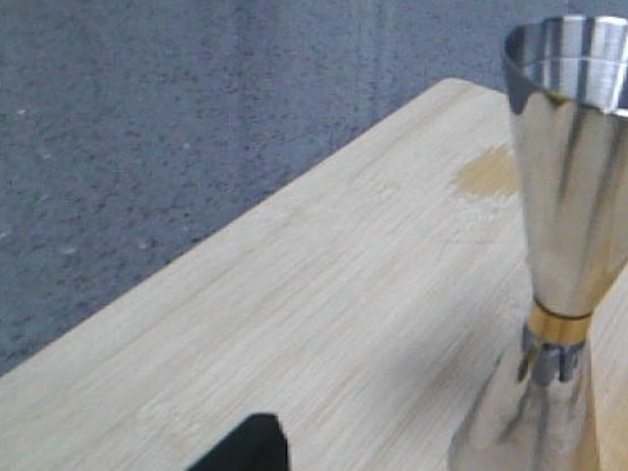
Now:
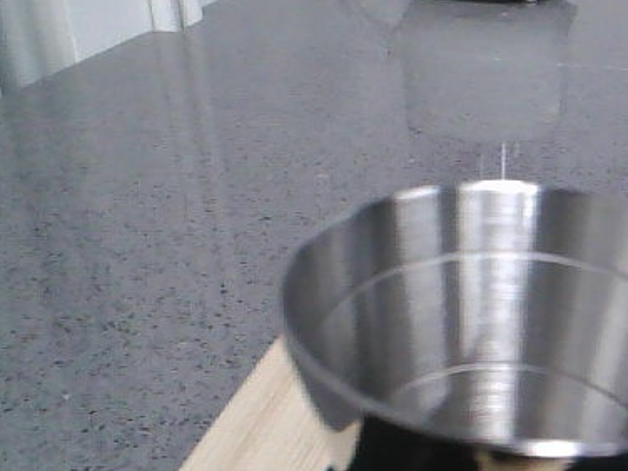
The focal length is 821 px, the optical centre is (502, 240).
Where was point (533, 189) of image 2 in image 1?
moved
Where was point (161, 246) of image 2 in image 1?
[351, 18]
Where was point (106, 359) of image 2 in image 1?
[302, 79]
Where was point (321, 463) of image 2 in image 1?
[452, 162]
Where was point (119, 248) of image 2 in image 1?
[319, 12]
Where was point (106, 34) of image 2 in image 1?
out of view
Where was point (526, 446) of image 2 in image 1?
moved
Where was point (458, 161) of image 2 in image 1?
[608, 10]
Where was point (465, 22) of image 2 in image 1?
out of view
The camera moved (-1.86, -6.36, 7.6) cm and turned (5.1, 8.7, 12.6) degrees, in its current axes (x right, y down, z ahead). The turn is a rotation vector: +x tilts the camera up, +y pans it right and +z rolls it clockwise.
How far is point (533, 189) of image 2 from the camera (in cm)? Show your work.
In image 1: it moved, so can't triangulate
Estimated depth ≈ 9.4 cm
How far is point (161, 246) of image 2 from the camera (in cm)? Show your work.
In image 1: (351, 18)
Lens distortion: small
Corrected for the turn = (351, 18) rotated by (-5.1, -8.7, -12.6) degrees = (184, 139)
Parallax in y = 139 - 246 = -107 px
Pixels from centre = 139 - 240 = -101 px
Depth = (focal length × move down - pixels from centre × move ahead) / parallax = (821 × (-6.36) - (-101) × 7.6) / (-107) = (-5221.56 - (-767.6)) / (-107) = -4453.96 / (-107) = 41.6 cm
